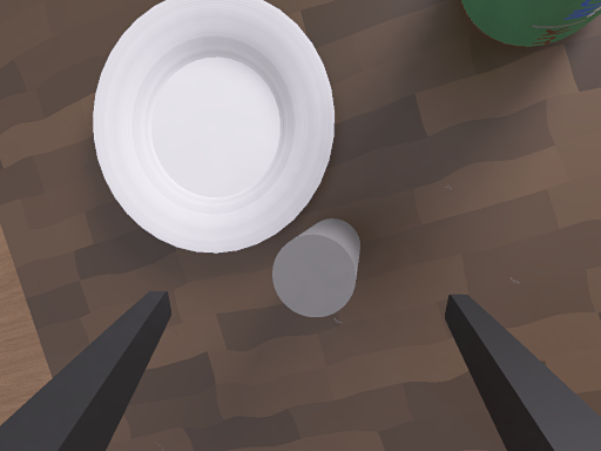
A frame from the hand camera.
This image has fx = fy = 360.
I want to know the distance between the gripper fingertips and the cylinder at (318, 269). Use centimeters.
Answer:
Around 3.0 centimeters.
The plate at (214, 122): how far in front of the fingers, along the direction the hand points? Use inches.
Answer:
Around 5.2 inches.
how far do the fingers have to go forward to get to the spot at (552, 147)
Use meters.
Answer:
Around 0.101 meters.
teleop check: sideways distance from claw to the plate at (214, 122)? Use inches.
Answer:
Left: 2.3 inches.
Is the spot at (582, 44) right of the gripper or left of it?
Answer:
Right.
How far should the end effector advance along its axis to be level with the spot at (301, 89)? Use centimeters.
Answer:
Around 12.2 centimeters.
